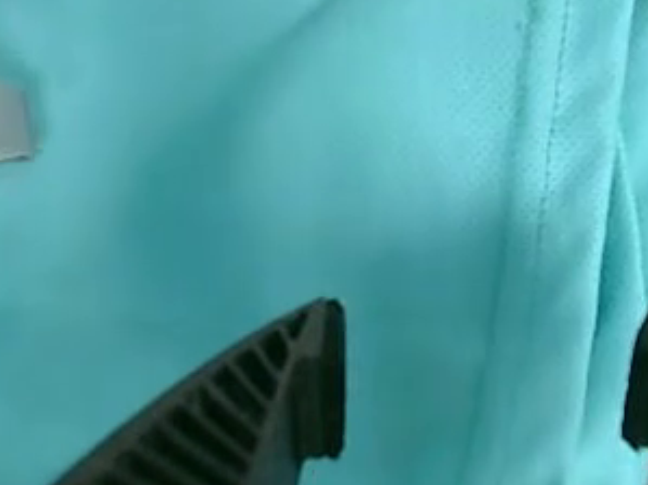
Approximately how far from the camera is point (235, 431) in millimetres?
109

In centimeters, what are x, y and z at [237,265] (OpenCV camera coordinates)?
(-1.6, 0.4, 18.9)

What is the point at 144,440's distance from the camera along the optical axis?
0.341ft

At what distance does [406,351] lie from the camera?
6.74 inches

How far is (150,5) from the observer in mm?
213

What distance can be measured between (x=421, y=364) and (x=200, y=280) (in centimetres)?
4.7

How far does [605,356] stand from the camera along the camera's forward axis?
162 mm

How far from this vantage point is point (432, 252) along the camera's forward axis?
0.175m

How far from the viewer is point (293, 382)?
0.389 feet

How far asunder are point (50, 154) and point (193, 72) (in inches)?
1.33

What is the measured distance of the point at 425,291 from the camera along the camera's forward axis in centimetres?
17.3

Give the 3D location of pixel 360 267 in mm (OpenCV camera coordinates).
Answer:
(7, 4, 177)

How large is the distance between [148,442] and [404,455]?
73 millimetres

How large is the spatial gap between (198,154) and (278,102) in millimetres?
19

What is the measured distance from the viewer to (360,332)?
17.3 cm

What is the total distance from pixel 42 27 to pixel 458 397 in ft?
0.403

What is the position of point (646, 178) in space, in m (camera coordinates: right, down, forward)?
(0.062, -0.012, 0.185)

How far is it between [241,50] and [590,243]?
84 millimetres
